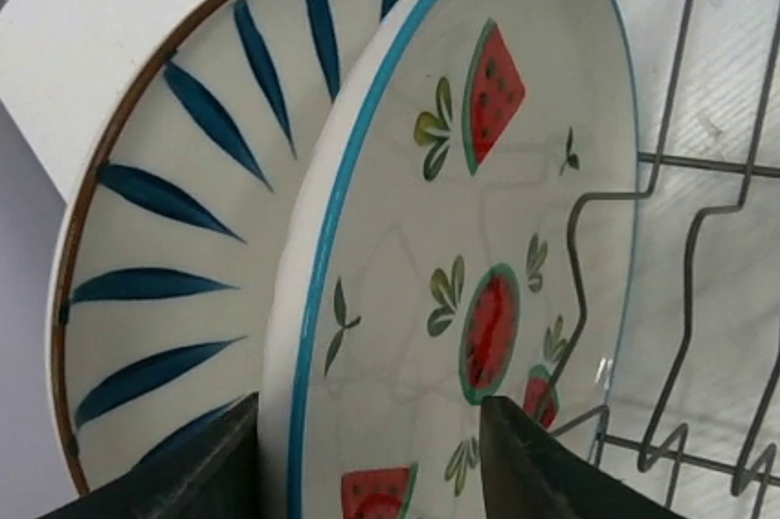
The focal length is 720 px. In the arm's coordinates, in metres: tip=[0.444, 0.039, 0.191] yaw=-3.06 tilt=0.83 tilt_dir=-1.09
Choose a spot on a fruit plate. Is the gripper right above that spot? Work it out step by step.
Fruit plate: pixel (426, 299)
Going straight down, the gripper lands at: (424, 387)
Gap right in the picture ≈ -0.001 m
Gap up in the picture ≈ 0.020 m
Picture right, in the arm's axes = (cos(yaw), sin(yaw)) = (cos(-3.06), sin(-3.06)) = (-0.997, -0.082)
Picture up, in the arm's axes = (-sin(yaw), cos(yaw)) = (0.082, -0.997)
Move = gap right · picture right + gap up · picture up = -0.001 · (-0.997, -0.082) + 0.020 · (0.082, -0.997) = (0.003, -0.020) m
New position = tip + move = (0.444, 0.039) + (0.003, -0.020) = (0.447, 0.019) m
Length of the move = √(0.003² + (-0.020)²) = 0.02022 m
Lined up (within 0.02 m)? 0.02022 ≥ 0.02, so no
